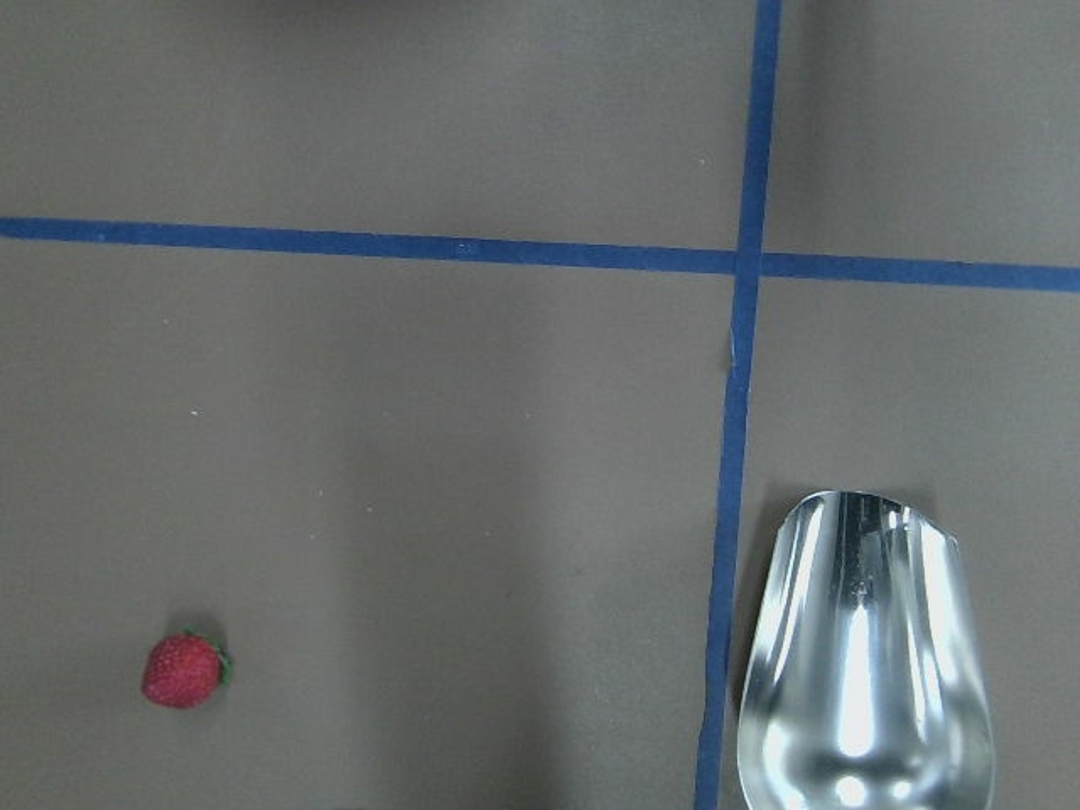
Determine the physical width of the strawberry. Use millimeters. 37 millimeters.
